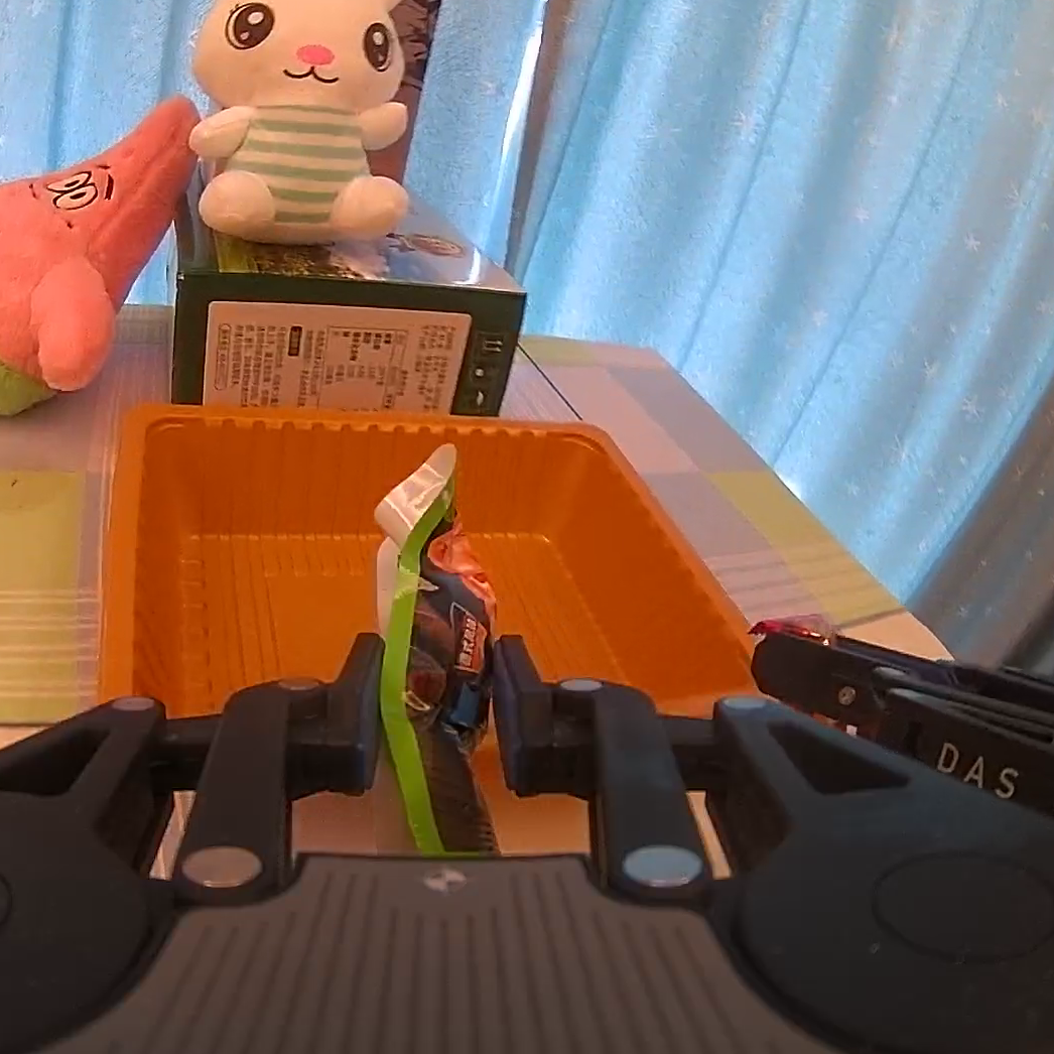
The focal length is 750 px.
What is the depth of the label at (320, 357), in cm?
44.8
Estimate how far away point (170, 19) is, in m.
0.615
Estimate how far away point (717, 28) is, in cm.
63.2
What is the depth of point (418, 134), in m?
0.625
